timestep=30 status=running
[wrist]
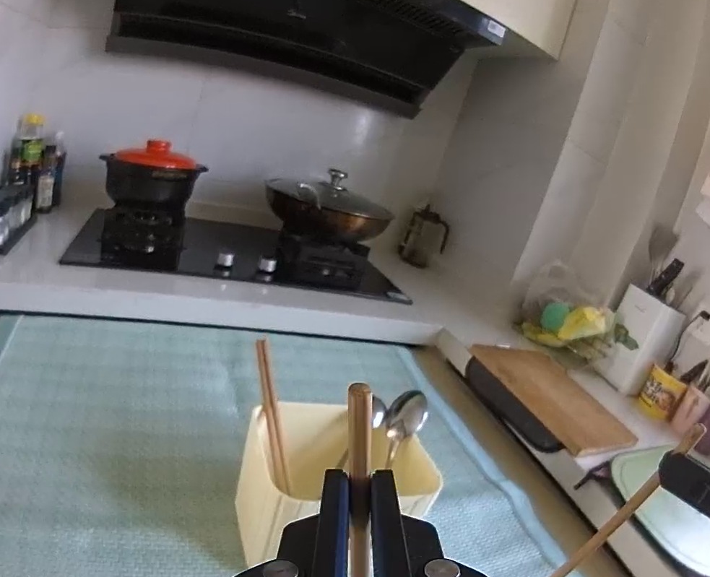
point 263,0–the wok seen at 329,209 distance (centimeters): 56
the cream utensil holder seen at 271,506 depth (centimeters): 31
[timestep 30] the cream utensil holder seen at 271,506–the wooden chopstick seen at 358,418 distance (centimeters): 23
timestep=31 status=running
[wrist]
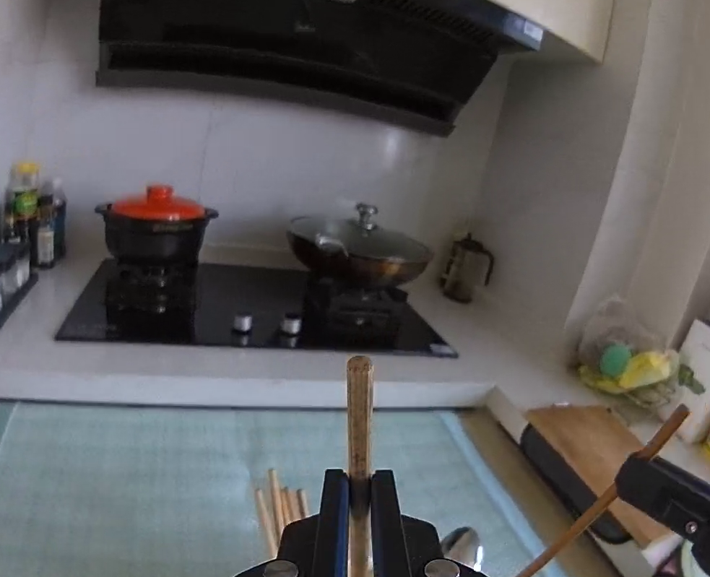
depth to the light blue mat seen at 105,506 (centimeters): 42
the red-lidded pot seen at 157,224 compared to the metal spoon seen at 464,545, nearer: metal spoon
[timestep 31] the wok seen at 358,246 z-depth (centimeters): 85
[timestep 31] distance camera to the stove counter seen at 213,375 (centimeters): 63
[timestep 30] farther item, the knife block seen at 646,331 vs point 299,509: knife block seen at 646,331
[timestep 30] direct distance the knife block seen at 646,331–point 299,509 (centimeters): 95
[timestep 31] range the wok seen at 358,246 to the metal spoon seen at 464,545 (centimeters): 61
